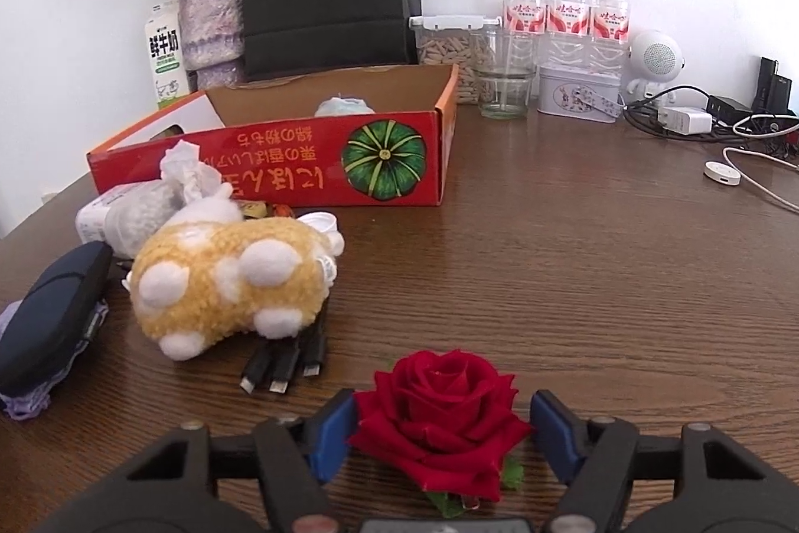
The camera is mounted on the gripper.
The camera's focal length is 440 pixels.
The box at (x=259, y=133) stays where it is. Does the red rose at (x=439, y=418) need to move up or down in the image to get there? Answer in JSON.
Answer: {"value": "up"}
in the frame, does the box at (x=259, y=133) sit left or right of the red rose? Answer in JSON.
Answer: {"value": "left"}
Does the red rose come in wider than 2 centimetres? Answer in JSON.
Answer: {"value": true}
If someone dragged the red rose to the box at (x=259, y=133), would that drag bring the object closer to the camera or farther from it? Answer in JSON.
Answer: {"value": "farther"}
